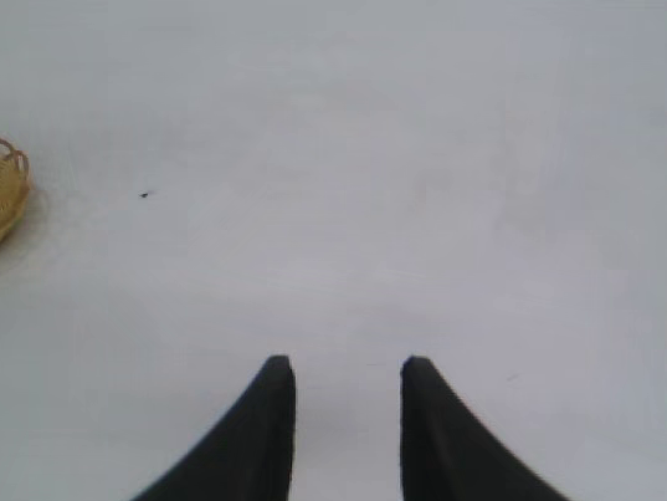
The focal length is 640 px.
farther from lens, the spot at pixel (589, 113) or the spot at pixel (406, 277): the spot at pixel (589, 113)
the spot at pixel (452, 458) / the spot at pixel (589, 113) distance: 18.1 inches
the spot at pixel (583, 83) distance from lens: 20.1 inches
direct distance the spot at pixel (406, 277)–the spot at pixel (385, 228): 1.7 inches
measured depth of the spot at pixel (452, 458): 3.4 inches
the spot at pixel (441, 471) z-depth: 3.4 inches
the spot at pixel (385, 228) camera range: 16.6 inches
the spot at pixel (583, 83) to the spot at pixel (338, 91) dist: 7.8 inches
